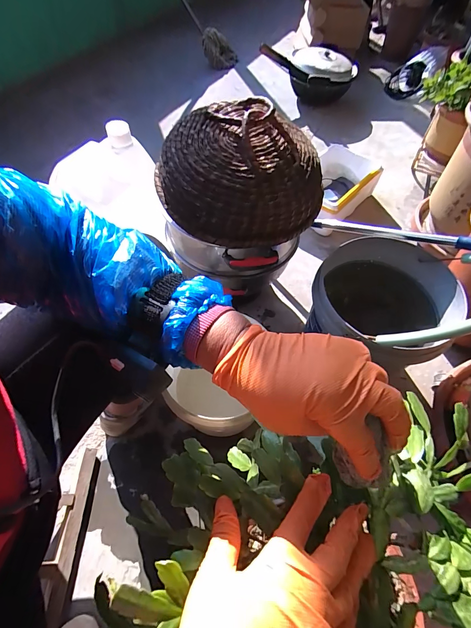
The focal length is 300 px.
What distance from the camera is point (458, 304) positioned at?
0.551m

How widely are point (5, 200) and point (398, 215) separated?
1.133 metres

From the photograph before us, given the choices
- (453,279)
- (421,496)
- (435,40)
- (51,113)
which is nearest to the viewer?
(421,496)

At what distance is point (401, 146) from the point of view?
4.120 ft

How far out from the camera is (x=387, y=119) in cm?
141.0

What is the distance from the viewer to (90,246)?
253 millimetres

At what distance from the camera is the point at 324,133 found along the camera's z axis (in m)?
1.260

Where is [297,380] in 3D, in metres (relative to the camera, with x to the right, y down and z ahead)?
(0.043, 0.047, 0.210)

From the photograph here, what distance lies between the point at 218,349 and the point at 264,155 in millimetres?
376

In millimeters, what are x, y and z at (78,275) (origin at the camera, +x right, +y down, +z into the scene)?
(-131, -32, 251)

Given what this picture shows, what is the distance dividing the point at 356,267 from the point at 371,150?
89.9 cm

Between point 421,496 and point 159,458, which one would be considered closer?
point 421,496

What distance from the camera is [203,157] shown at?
1.552ft

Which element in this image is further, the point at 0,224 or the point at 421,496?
the point at 421,496

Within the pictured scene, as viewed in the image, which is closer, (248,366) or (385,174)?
(248,366)

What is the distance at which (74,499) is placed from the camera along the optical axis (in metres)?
0.552

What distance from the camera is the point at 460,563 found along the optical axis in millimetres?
251

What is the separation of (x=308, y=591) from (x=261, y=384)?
13.9cm

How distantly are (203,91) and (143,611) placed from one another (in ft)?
5.928

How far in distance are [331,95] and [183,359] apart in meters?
1.550

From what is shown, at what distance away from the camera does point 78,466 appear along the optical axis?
613 millimetres

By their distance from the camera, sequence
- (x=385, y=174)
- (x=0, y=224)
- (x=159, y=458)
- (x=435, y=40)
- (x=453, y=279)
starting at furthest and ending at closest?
(x=435, y=40), (x=385, y=174), (x=159, y=458), (x=453, y=279), (x=0, y=224)

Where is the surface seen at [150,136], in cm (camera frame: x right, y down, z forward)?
(-36.5, -76.0, 128.6)
